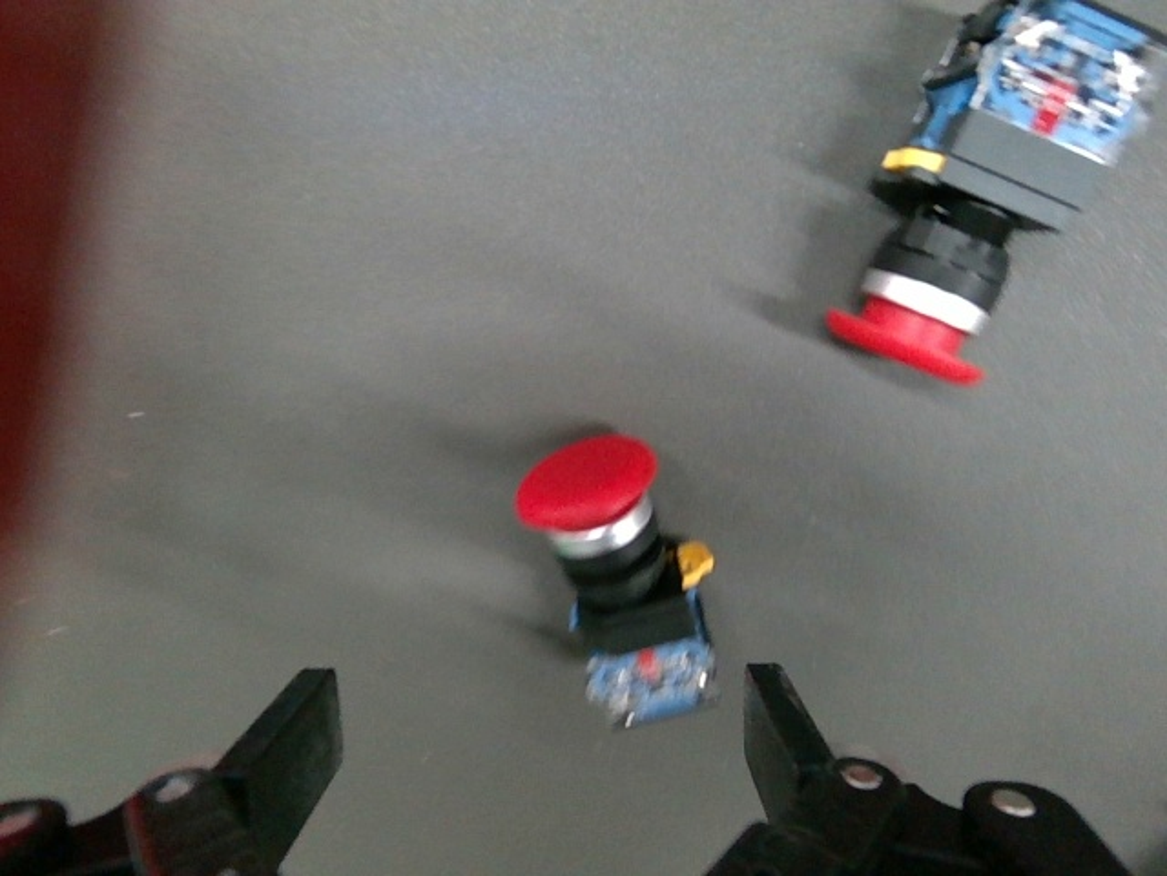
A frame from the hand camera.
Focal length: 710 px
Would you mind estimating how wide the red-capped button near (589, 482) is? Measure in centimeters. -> 3.7
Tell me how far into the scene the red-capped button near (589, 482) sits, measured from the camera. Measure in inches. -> 7.1
